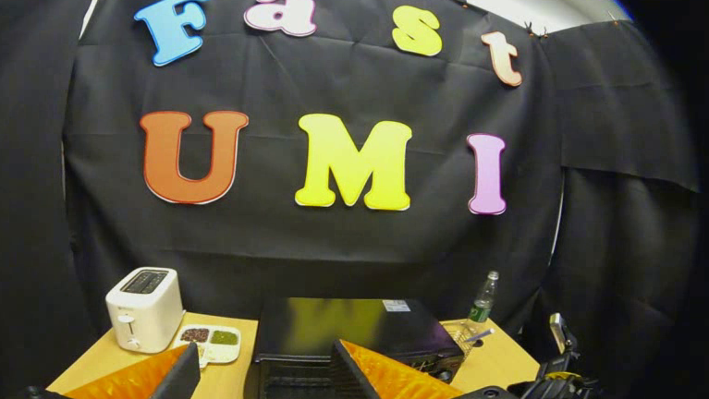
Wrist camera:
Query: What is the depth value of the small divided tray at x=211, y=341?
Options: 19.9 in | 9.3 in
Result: 19.9 in
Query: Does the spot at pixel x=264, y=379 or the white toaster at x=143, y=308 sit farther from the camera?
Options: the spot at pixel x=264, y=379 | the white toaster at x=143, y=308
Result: the white toaster at x=143, y=308
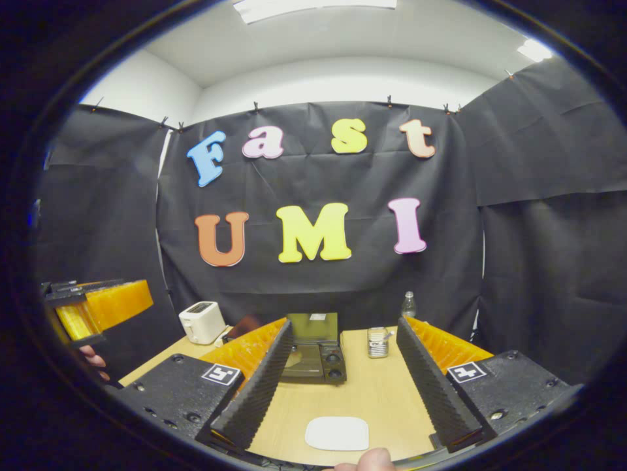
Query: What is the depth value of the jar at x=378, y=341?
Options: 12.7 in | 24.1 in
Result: 24.1 in
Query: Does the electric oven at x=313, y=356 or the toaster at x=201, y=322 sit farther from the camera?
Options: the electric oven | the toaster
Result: the toaster
